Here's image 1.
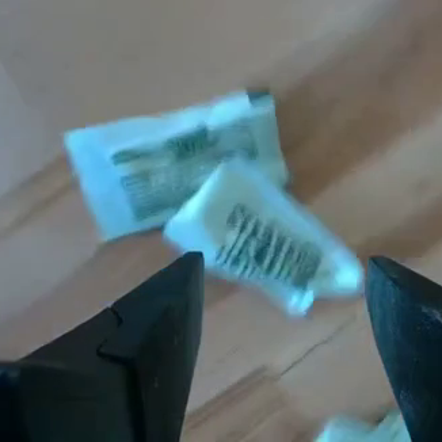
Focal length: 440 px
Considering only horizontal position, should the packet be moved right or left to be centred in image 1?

right

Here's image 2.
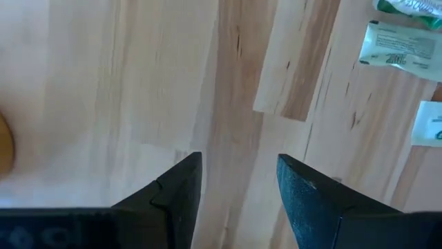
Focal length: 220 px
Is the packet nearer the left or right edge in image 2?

right

